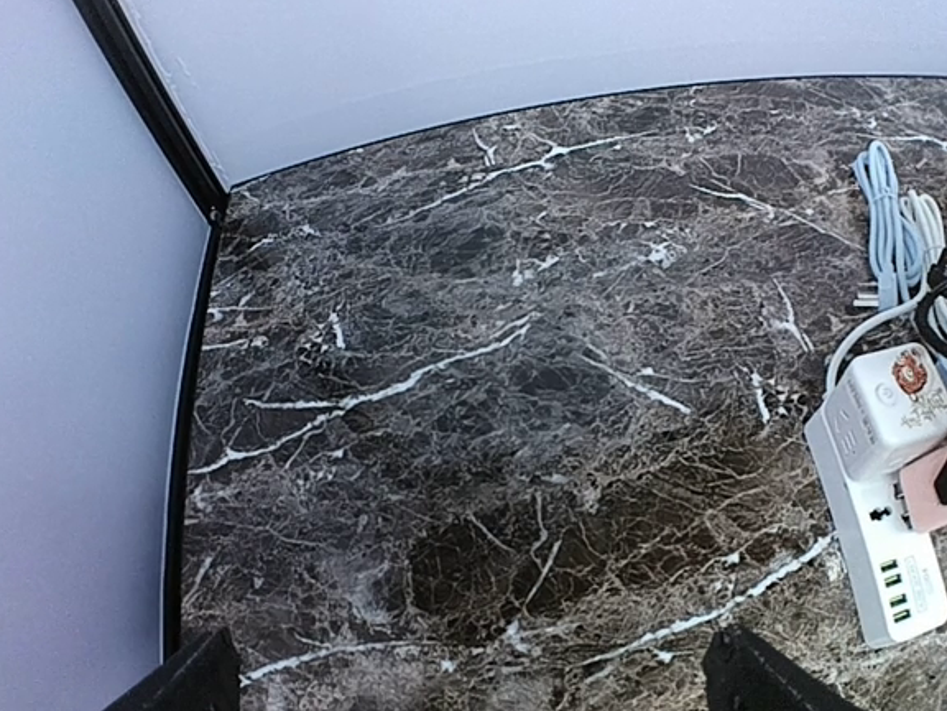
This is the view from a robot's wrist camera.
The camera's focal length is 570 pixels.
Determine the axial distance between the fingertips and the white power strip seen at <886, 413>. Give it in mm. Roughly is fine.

Roughly 146 mm

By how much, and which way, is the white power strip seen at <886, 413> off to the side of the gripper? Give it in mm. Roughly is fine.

216 mm right

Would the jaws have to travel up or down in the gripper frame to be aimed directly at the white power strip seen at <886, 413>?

Down

